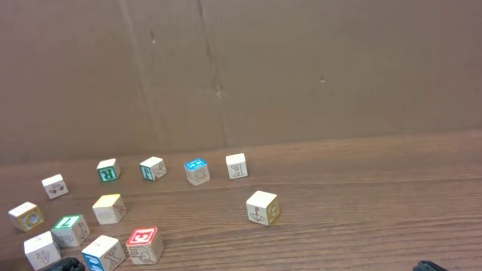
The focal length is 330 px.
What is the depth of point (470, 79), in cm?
54.4
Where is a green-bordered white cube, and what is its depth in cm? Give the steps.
Location: (70, 230)
Endpoints: (63, 217), (77, 245)
Span in pixels = √((77 − 63)² + (245 − 217)²) = 31 px
Physical span ≈ 4.3 cm
Depth = focal length × physical span ÷ span in pixels = 330 × 4.3 ÷ 31 = 45.8 cm
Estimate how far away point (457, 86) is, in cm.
55.2
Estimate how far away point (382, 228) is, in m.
0.372
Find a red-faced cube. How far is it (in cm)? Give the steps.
Location: (145, 242)
Endpoints: (127, 247), (162, 244)
Span in pixels = √((162 − 127)² + (247 − 244)²) = 35 px
Physical span ≈ 3.9 cm
Depth = focal length × physical span ÷ span in pixels = 330 × 3.9 ÷ 35 = 36.8 cm
